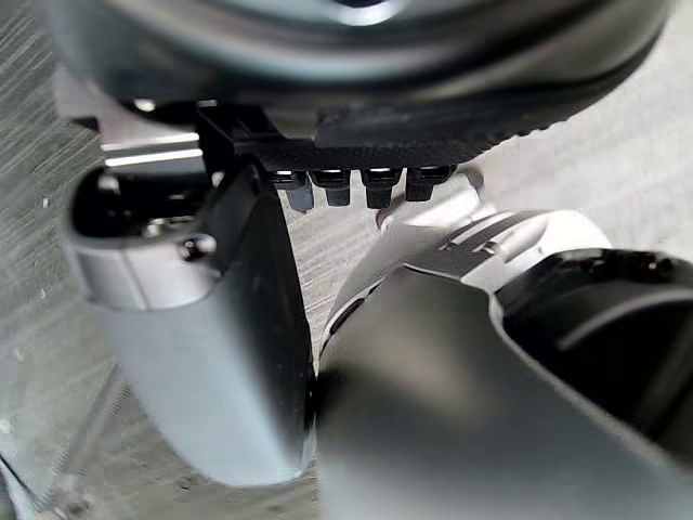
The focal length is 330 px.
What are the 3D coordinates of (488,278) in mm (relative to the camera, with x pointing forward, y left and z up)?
(82, -34, -3)

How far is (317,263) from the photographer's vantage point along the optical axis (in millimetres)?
701

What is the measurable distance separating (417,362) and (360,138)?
0.153ft

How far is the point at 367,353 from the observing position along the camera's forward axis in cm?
8.0

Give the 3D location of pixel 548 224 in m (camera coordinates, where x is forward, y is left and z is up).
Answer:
(0.117, -0.070, 0.014)

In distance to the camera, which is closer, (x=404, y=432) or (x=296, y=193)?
(x=404, y=432)

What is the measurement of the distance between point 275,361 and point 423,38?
2.14 inches

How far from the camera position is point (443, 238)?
13.1 centimetres

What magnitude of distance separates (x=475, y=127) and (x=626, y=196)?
2.397 ft

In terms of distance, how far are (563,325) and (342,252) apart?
62.9cm

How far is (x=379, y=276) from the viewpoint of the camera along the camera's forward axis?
0.133m

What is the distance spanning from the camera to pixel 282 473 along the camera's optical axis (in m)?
0.068

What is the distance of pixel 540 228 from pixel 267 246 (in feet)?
0.327

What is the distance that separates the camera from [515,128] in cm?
6.1

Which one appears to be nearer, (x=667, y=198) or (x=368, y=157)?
(x=368, y=157)

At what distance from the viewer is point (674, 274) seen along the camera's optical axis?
61 millimetres

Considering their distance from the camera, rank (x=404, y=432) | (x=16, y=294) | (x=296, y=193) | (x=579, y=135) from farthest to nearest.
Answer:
(x=16, y=294), (x=579, y=135), (x=296, y=193), (x=404, y=432)

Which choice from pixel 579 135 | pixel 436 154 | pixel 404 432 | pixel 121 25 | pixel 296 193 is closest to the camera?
pixel 121 25

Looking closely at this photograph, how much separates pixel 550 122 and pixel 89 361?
1064 mm

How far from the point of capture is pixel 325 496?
0.069m

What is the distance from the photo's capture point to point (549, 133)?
589 mm

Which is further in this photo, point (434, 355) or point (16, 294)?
point (16, 294)

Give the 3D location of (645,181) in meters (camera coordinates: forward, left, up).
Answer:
(0.589, -0.533, 0.152)
